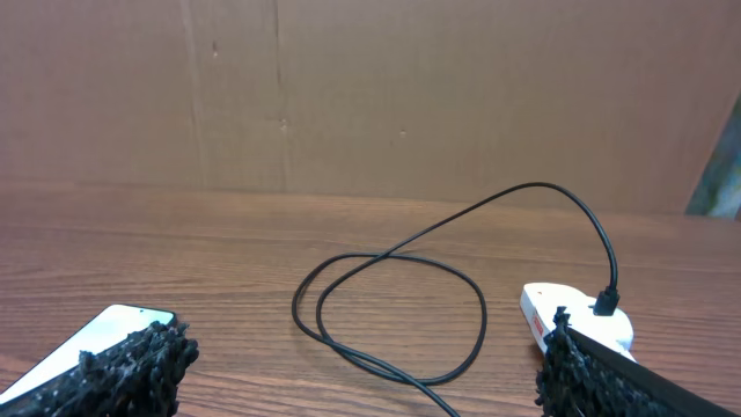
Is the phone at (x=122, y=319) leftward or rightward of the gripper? left
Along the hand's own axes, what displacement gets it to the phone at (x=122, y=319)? left 23.1 cm, down 17.0 cm, forward 20.1 cm
